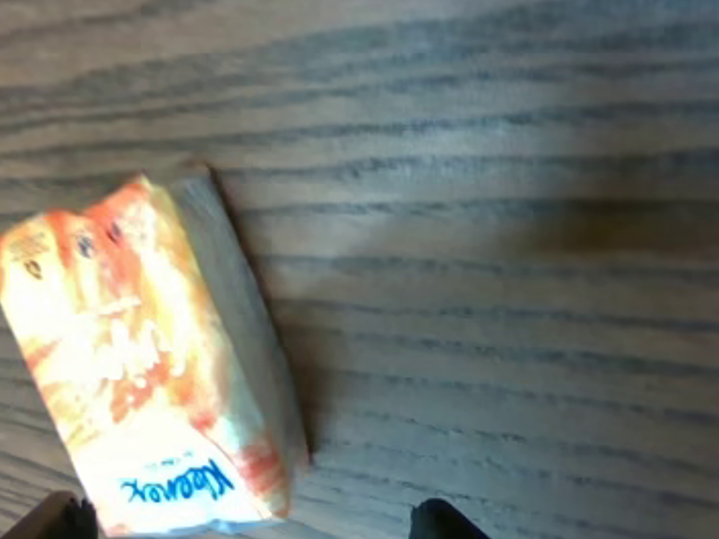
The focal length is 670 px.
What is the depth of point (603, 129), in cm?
11.5
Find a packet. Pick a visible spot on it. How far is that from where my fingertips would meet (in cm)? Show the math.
Where the fingertips would meet: at (264, 529), depth ≈ 9.5 cm
Packet: at (123, 286), depth ≈ 13.0 cm
Ahead = object depth - fingertip depth = 13.0 - 9.5 = 3.5 cm
Right of the fingertips ≈ -2.8 cm
Down from the fingertips ≈ -3.5 cm
Distance = sqrt(ahead^2 + right^2 + down^2) = sqrt(3.5^2 + (-2.8)^2 + (-3.5)^2) = 5.7 cm
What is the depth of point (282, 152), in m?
0.138
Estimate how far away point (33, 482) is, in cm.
19.7
